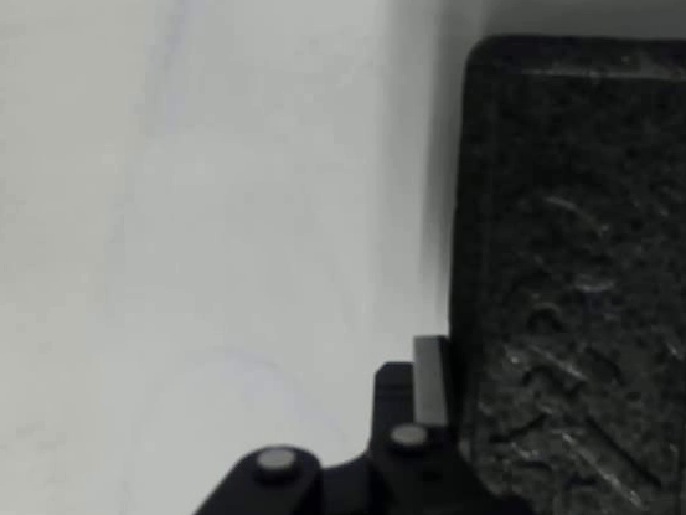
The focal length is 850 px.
The estimated depth of the black eraser near (598, 209) from the camera is 149 mm.
The spot at (196, 322) has a depth from the camera of 199 mm.
Of the pair the spot at (101, 407) and the spot at (556, 214), the one farther out is the spot at (101, 407).
The camera sees the spot at (298, 259) at a depth of 190 mm.
The black eraser near (598, 209) and the spot at (101, 407) sit about 128 mm from each other.
The spot at (87, 276) lies at roughly 204 mm from the camera.
In this image, the depth of the spot at (180, 73) is roughly 190 mm.
The spot at (309, 201) sits 187 mm from the camera.
